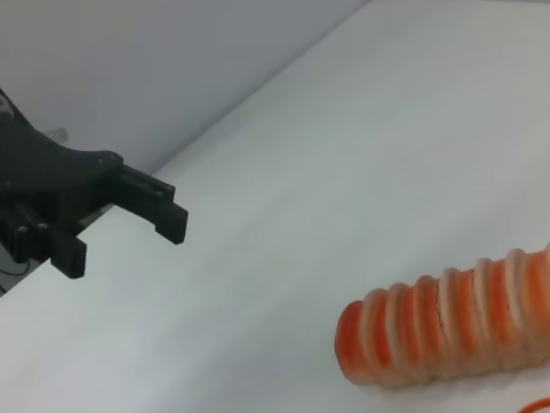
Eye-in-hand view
(1) Would pixel (484, 261) be more than 60 cm from the camera in this shot?
(a) No (b) Yes
Solution: (a)
(2) What's the depth to pixel (81, 114)?
(a) 19.7 cm (b) 32.2 cm (c) 52.7 cm (d) 86.3 cm
Solution: (d)
(3) Tell me which of pixel (161, 6) and pixel (446, 367) is more distant from the lens.
(a) pixel (161, 6) (b) pixel (446, 367)
Solution: (a)
(4) Which would the camera see as farther away: pixel (534, 72) or pixel (486, 28)?
(a) pixel (486, 28) (b) pixel (534, 72)
Solution: (a)
(5) How far does the camera sit from pixel (490, 249)?
(a) 50.8 cm (b) 27.3 cm (c) 14.7 cm (d) 7.9 cm
Solution: (a)
(6) how far pixel (484, 261) from pixel (490, 249)
(a) 7.9 cm (b) 1.5 cm (c) 4.5 cm (d) 2.6 cm
Solution: (a)
